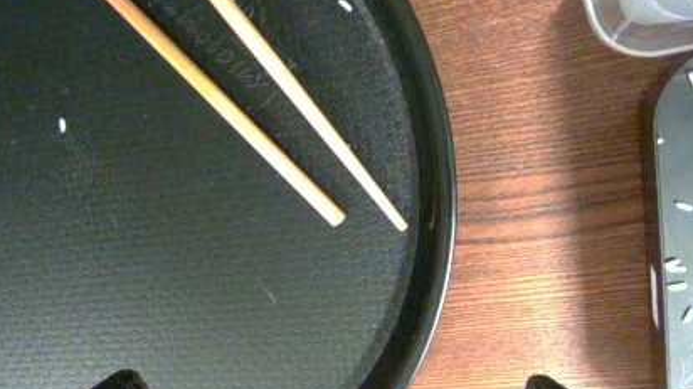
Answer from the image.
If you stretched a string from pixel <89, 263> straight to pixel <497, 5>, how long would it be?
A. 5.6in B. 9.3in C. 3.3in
B.
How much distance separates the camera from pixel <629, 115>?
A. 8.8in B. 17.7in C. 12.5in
A.
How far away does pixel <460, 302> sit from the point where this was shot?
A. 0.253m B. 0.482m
A.
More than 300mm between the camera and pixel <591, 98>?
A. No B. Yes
A.
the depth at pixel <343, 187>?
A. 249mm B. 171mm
A.
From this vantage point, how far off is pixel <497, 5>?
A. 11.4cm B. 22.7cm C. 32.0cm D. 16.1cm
B.
